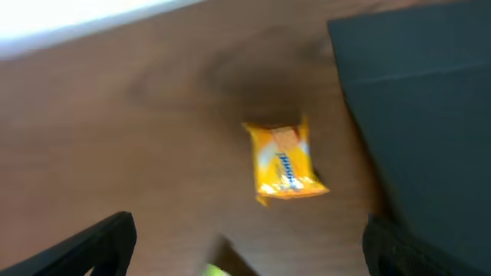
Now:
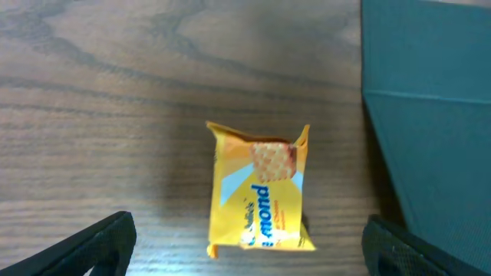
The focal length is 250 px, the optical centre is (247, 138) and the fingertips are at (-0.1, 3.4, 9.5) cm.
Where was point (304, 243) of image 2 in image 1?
[319, 186]
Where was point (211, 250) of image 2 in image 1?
[261, 199]
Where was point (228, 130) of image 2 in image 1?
[255, 125]
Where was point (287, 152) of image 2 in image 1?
[293, 131]
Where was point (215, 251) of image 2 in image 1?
[265, 201]
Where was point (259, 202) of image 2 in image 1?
[281, 162]
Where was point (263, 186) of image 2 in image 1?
[282, 153]
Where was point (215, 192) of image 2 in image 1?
[255, 164]
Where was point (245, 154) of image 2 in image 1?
[268, 137]
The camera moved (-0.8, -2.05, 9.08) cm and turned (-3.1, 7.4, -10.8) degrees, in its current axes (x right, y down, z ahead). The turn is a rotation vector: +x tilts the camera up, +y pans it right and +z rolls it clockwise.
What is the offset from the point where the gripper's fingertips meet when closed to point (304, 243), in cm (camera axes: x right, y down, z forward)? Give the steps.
Same point in image 1: (319, 186)
Lens distortion: small
With the camera's turn undone = (319, 186) rotated by (3.1, -7.4, 10.8) degrees = (276, 180)
Parallax in y = 180 − 243 = -63 px
Pixels from centre = 180 − 138 = 42 px
Depth = (focal length × move down − pixels from centre × move ahead) / parallax = (250 × (-2.05) − 42 × 9.08) / (-63) = (-512.5 − 381.36) / (-63) = -893.86 / (-63) = 14.2 cm
Right of the camera = (x − centre x) × depth / focal length = (304 − 247) × 14.2 / 250 = 3.2 cm
Down from the camera = (y − centre y) × depth / focal length = (243 − 138) × 14.2 / 250 = 6.0 cm
Offset = (right, down, depth) − fingertips = (3.2, 6.0, 14.2) − (-0.1, 3.4, 9.5) = (3.3, 2.6, 4.7) cm
Would closing now pinch that exact spot? no
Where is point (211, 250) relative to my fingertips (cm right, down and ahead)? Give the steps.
Same point in image 1: (261, 199)
Lens distortion: small
With the camera's turn undone = (261, 199) rotated by (3.1, -7.4, 10.8) degrees = (219, 184)
Parallax in y = 184 − 250 = -66 px
Pixels from centre = 184 − 138 = 46 px
Depth = (focal length × move down − pixels from centre × move ahead) / parallax = (250 × (-2.05) − 46 × 9.08) / (-66) = (-512.5 − 417.68) / (-66) = -930.18 / (-66) = 14.1 cm
Right of the camera = (x − centre x) × depth / focal length = (211 − 247) × 14.1 / 250 = -2.0 cm
Down from the camera = (y − centre y) × depth / focal length = (250 − 138) × 14.1 / 250 = 6.3 cm
Offset = (right, down, depth) − fingertips = (-2.0, 6.3, 14.1) − (-0.1, 3.4, 9.5) = (-1.9, 2.9, 4.6) cm
Would closing now pinch that exact spot? no
